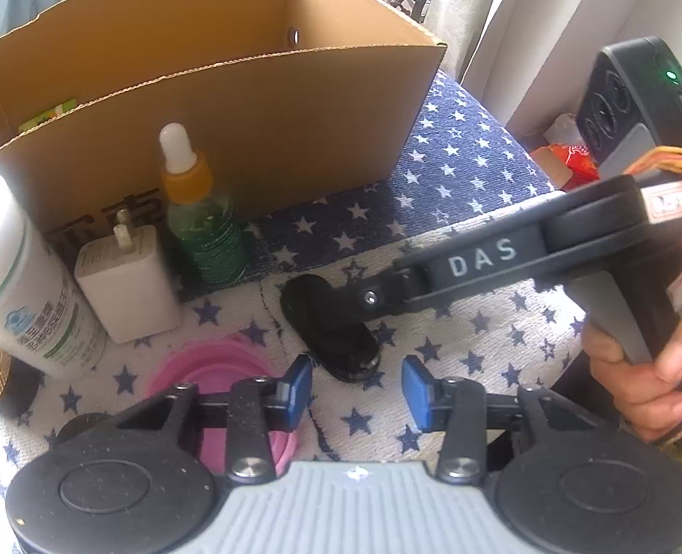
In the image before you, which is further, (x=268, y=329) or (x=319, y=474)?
(x=268, y=329)

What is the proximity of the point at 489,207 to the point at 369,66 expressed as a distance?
161mm

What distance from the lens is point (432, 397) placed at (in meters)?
0.095

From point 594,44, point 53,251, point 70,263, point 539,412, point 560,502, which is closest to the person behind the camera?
point 560,502

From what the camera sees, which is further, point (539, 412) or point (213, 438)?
point (213, 438)

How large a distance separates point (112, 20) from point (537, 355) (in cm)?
42.3

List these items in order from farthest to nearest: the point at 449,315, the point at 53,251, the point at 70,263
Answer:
the point at 449,315, the point at 70,263, the point at 53,251

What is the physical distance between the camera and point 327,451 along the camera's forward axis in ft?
0.522

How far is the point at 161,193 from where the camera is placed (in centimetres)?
15.4

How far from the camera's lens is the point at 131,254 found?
13.9cm

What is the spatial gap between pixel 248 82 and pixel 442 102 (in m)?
0.257

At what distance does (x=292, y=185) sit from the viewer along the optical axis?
0.208 metres

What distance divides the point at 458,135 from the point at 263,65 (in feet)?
0.752

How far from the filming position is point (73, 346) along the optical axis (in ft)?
0.430

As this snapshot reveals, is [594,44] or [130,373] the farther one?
[594,44]

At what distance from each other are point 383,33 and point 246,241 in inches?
6.28

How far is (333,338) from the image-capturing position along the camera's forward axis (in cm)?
17.5

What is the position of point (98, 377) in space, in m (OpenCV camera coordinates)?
(-0.131, 0.054, 0.154)

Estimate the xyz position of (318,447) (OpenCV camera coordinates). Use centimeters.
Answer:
(-1.2, 8.3, 16.0)

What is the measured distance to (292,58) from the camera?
0.411ft

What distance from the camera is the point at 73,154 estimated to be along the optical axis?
106 millimetres

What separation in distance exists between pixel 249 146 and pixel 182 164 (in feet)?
0.142

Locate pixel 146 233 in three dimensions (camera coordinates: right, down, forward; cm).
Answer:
(-9.1, -2.0, 14.9)
